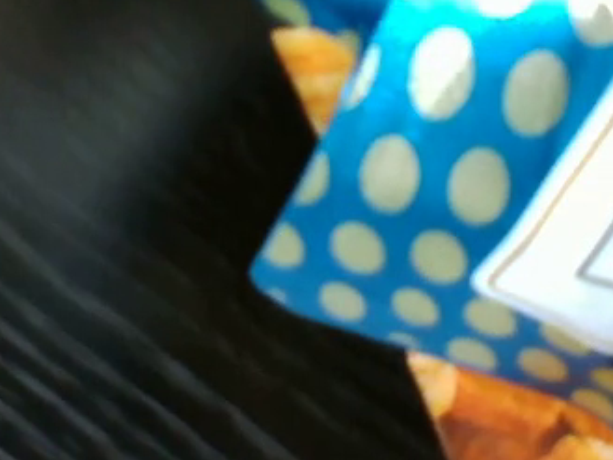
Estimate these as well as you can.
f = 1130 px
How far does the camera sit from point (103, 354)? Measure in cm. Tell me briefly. Close to 18.4 cm.
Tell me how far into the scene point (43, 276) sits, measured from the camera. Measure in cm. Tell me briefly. Somewhere near 18.2 cm.
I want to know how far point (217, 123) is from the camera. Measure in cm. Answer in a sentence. It's about 19.5 cm away.
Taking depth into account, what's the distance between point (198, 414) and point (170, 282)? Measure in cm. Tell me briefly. approx 2.2 cm
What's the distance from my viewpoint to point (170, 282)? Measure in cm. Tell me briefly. 18.9 cm, roughly.
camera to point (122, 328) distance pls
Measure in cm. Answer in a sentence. That's 18.5 cm.
